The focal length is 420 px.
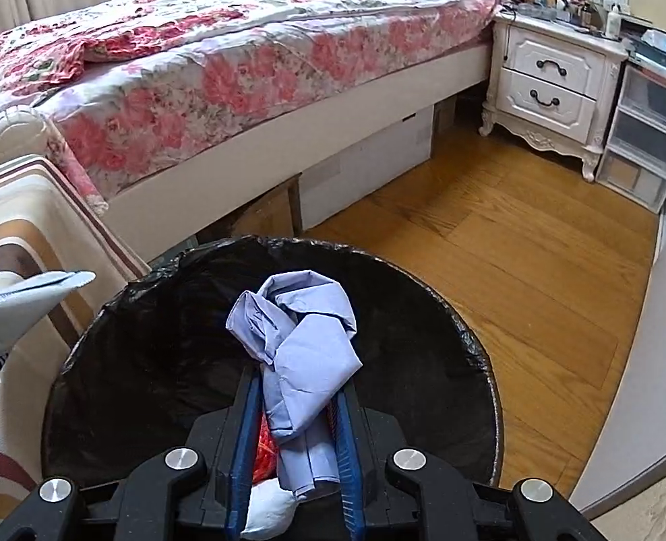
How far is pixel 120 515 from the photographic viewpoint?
5.7 centimetres

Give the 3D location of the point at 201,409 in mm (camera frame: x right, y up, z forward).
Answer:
(-106, -114, 316)

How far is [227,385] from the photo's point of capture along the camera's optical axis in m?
0.332

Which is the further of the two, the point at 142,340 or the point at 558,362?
the point at 558,362

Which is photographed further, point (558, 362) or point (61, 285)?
point (558, 362)

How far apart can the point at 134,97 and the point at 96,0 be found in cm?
249.9

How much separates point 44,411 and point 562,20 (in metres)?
1.882

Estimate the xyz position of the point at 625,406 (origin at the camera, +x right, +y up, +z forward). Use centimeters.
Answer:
(59.2, -26.4, 64.6)

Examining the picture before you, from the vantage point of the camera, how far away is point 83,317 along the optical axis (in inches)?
11.69

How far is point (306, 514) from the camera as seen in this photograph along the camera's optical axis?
27.3 centimetres

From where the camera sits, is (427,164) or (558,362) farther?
(427,164)

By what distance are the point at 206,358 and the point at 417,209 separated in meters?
1.056

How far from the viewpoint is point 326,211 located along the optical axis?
122.6 centimetres

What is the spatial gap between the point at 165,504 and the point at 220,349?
276mm

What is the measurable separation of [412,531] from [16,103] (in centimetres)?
72.9

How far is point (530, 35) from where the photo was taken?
125.2 cm

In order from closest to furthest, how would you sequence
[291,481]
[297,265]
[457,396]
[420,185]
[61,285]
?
1. [291,481]
2. [61,285]
3. [457,396]
4. [297,265]
5. [420,185]

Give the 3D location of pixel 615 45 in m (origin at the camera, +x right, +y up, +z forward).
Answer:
(1.068, 0.830, 1.108)

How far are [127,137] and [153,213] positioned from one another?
0.167 meters

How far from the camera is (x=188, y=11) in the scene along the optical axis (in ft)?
2.723

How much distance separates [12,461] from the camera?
128 millimetres

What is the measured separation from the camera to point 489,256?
1118 mm

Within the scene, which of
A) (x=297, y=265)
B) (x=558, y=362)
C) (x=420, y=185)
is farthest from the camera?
(x=420, y=185)
